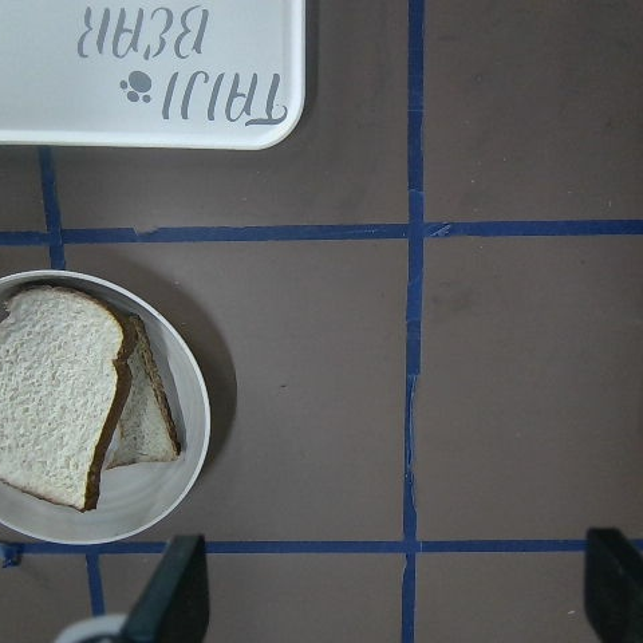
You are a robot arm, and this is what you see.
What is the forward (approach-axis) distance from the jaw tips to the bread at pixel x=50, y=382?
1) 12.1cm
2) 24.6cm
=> 2
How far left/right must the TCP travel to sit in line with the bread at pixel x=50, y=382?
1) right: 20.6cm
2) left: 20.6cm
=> 2
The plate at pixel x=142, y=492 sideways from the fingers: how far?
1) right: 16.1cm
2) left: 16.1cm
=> 2
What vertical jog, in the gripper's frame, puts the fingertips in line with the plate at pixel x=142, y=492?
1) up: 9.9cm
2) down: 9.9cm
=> 2
